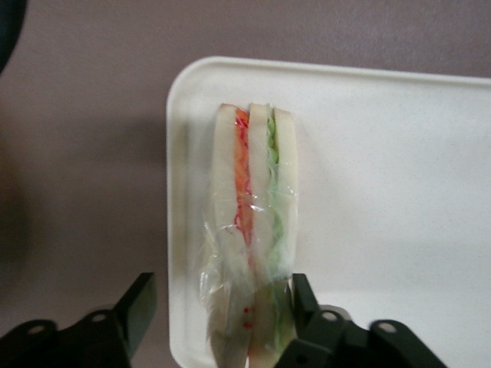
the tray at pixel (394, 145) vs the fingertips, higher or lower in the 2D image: Higher.
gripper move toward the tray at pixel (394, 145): Right 4.4in, then up 2.9in, then forward 1.8in.
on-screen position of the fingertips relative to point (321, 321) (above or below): Above.
